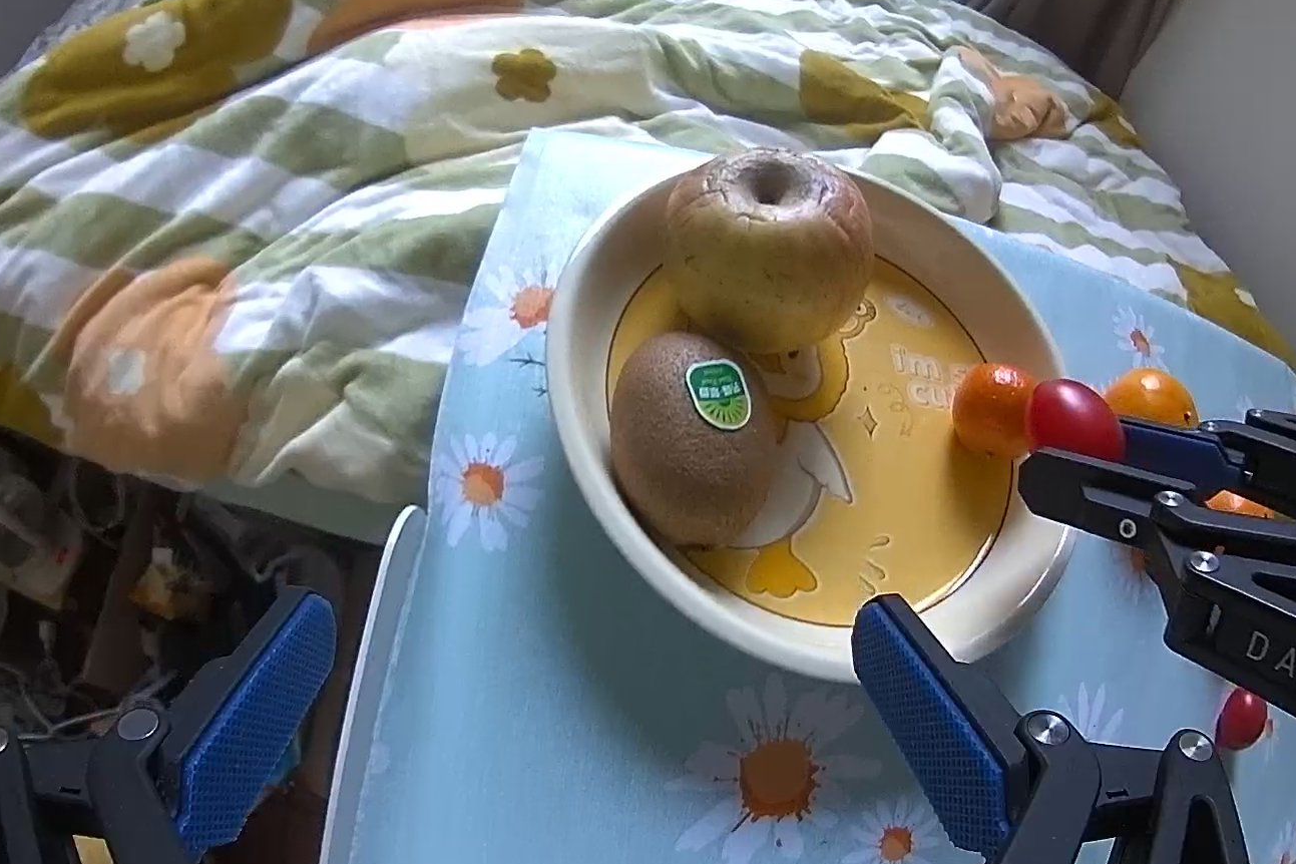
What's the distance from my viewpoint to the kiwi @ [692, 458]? 0.160 m
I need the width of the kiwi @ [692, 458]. 0.048 m
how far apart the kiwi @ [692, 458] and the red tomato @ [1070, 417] 0.108 m
